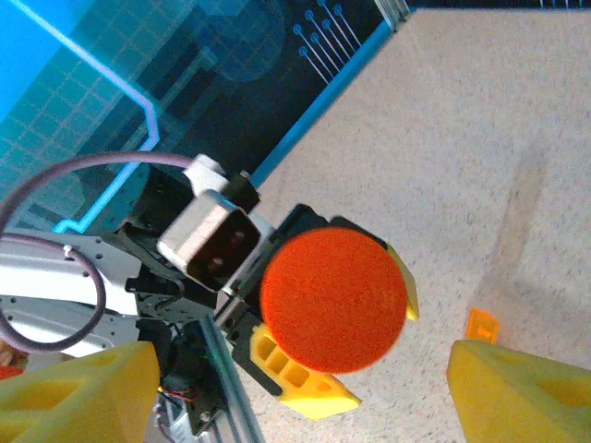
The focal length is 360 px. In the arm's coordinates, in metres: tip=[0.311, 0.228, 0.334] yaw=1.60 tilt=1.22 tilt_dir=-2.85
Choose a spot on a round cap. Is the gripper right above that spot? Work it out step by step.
Round cap: pixel (334, 300)
Where the gripper would land: (358, 385)
Error right in the picture ≈ 0.000 m
Error up in the picture ≈ 0.025 m
Picture right, in the arm's axes = (cos(yaw), sin(yaw)) = (cos(1.60), sin(1.60)) = (-0.029, 1.000)
Picture up, in the arm's axes = (-sin(yaw), cos(yaw)) = (-1.000, -0.029)
Move = error right * picture right + error up * picture up = 0.000 * (-0.029, 1.000) + 0.025 * (-1.000, -0.029) = (-0.025, -0.001) m
New position = tip + move = (0.311, 0.228) + (-0.025, -0.001) = (0.286, 0.227) m
Distance to move = sqrt((-0.025)^2 + (-0.001)^2) = 0.025 m
Lined up (within 0.02 m)? 0.025 >= 0.02, so no
